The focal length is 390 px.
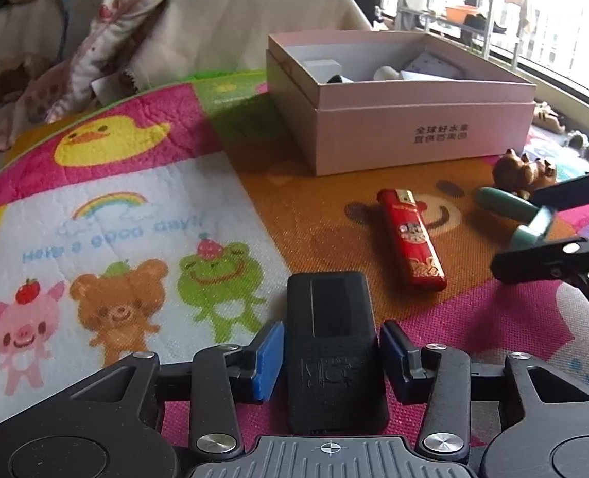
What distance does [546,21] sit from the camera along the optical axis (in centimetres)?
174.6

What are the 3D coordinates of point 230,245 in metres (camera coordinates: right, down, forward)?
(-0.037, 0.004, 0.220)

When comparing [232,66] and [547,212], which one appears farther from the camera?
[232,66]

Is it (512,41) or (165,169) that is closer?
(165,169)

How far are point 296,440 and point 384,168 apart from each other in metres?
0.24

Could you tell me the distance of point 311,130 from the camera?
0.26m

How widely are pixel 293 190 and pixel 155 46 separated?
31.9 cm

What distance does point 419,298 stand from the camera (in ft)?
0.60

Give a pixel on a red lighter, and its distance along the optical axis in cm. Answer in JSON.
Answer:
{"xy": [411, 239], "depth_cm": 20.3}

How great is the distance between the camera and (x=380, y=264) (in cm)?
20.4

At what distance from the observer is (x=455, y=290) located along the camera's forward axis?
187 millimetres

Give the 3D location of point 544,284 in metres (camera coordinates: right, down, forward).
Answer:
(0.141, 0.026, 0.184)

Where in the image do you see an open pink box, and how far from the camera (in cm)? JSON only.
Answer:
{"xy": [422, 130], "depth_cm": 26.5}

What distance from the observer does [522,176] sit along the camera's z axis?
0.23m

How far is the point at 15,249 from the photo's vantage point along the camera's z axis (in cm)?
21.3

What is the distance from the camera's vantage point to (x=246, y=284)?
0.20 meters

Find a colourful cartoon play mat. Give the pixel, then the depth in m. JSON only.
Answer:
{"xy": [133, 228], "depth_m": 0.231}

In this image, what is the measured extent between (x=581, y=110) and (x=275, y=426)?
2.23 m

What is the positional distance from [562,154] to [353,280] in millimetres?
305
